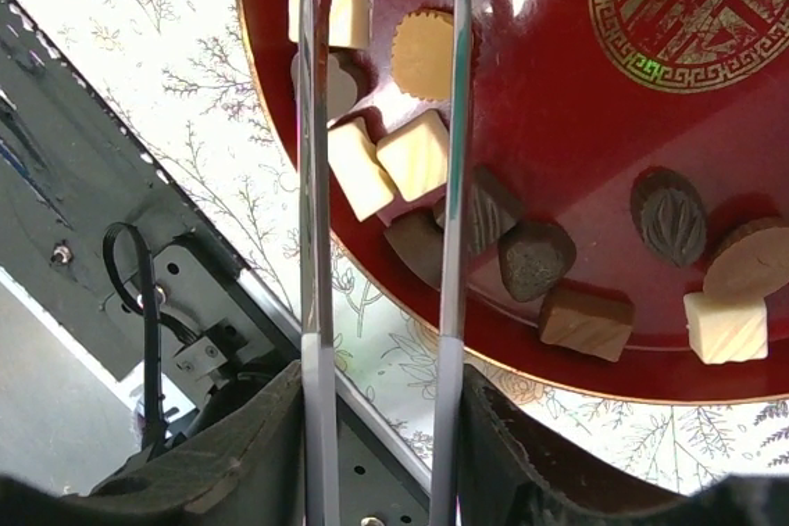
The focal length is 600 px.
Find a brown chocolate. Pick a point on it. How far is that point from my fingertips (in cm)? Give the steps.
Where the fingertips would meet: at (383, 373), depth ≈ 14.9 cm
Brown chocolate: at (586, 321), depth ≈ 23.9 cm
Ahead = object depth − fingertip depth = 23.9 − 14.9 = 9.0 cm
Right of the fingertips ≈ 8.1 cm
Down from the fingertips ≈ -1.0 cm
Straight-line distance = √(ahead² + right² + down²) = √(9.0² + 8.1² + (-1.0)²) = 12.1 cm
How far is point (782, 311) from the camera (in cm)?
23.1
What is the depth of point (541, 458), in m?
0.085
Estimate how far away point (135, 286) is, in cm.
29.8
